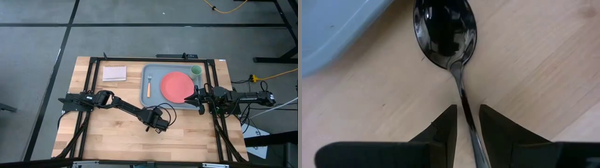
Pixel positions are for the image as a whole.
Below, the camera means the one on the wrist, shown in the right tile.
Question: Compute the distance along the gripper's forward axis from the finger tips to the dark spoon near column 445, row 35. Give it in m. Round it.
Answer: 0.01m

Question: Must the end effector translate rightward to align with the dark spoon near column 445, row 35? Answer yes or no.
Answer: No

